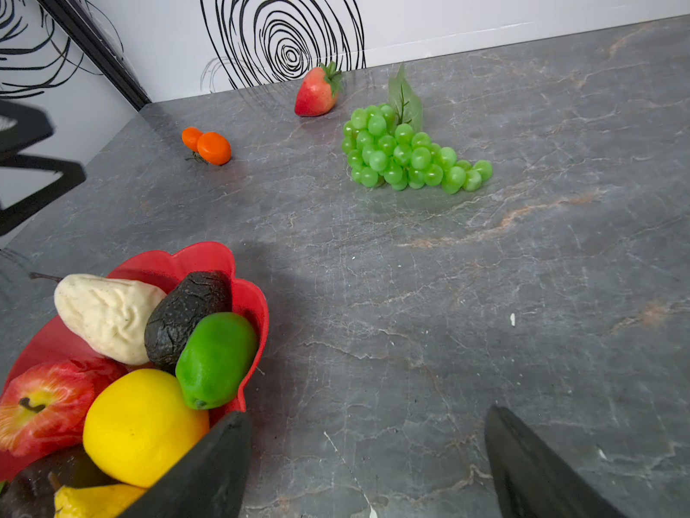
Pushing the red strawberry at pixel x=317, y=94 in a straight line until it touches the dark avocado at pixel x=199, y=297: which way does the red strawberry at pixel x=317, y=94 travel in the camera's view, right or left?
Left.
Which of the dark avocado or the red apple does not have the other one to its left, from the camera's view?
The red apple.
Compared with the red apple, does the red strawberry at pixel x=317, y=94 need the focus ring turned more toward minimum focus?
No.
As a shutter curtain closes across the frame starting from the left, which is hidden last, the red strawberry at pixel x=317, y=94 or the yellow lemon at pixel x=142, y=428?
The red strawberry.
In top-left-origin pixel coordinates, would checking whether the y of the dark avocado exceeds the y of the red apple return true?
No.
